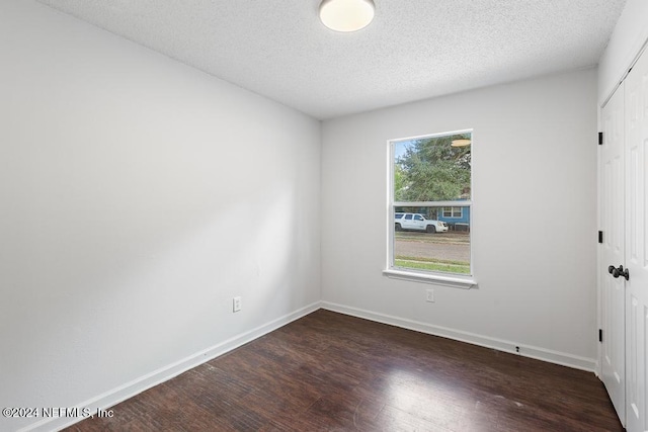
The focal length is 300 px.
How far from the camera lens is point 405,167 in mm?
3480

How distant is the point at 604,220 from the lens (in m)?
2.21

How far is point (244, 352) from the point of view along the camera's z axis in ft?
9.06

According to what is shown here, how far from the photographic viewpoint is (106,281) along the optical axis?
2014 millimetres

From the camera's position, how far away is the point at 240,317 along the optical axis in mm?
2934

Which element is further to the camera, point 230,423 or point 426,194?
point 426,194

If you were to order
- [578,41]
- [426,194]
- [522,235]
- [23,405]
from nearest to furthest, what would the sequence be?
1. [23,405]
2. [578,41]
3. [522,235]
4. [426,194]

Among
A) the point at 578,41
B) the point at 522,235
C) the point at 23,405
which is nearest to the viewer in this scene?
the point at 23,405

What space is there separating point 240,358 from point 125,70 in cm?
245

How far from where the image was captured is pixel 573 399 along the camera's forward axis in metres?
2.05

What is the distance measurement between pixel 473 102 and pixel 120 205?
126 inches

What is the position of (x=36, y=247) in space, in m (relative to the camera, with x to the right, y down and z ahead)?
(-1.67, 0.18, 1.73)

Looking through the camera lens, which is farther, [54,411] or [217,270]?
[217,270]

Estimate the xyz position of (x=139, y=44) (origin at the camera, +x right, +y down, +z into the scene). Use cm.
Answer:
(-135, -126, 218)

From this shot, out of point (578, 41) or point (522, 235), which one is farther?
point (522, 235)

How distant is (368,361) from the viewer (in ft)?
8.49

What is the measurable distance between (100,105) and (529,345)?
12.8ft

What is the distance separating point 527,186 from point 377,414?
2.28 m

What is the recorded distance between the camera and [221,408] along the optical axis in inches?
78.1

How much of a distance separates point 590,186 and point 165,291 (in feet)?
11.6

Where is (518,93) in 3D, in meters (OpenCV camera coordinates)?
(1.78, -1.12, 2.72)

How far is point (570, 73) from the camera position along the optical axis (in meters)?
2.51

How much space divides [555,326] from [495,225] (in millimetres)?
974
